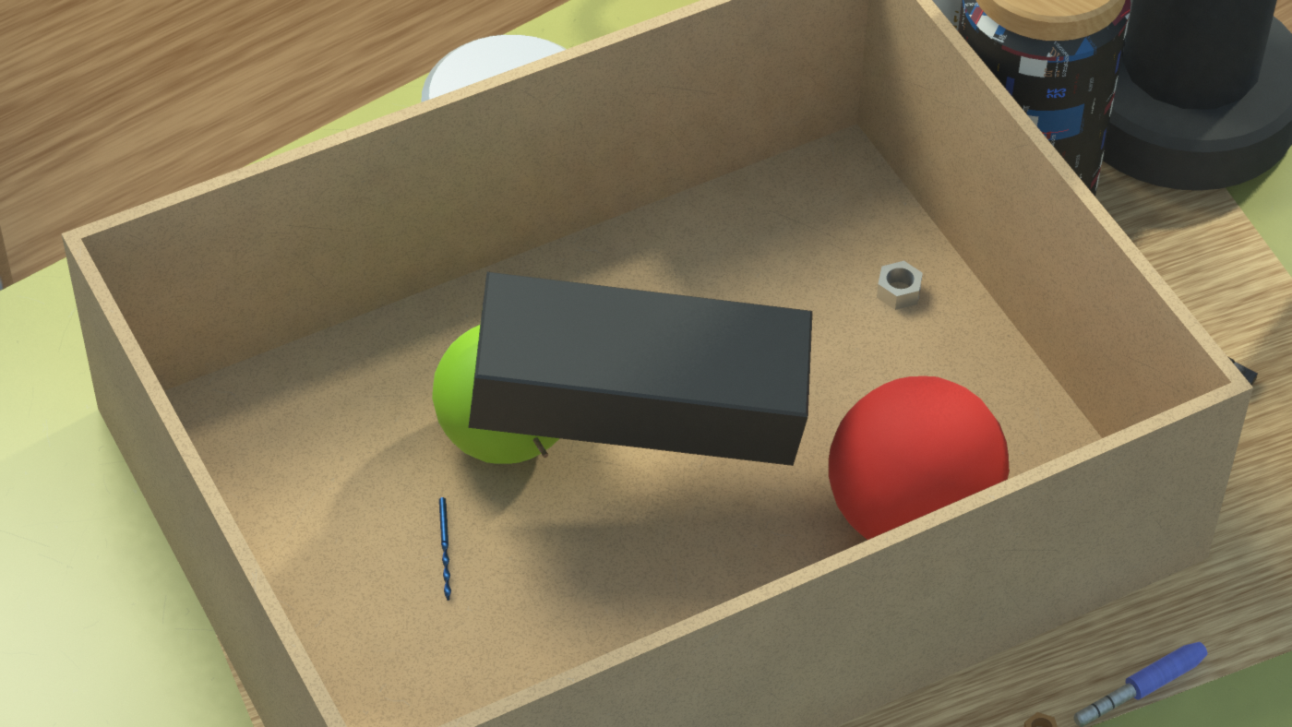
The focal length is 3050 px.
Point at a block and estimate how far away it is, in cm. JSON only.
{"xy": [641, 369], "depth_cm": 127.0}
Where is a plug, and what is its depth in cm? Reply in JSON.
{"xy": [1145, 681], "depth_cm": 128.3}
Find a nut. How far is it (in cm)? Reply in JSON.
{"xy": [899, 275], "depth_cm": 142.6}
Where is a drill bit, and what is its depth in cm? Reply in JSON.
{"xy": [445, 544], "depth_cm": 132.9}
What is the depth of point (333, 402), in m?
1.380
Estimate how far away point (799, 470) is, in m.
1.359
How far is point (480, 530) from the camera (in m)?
1.337
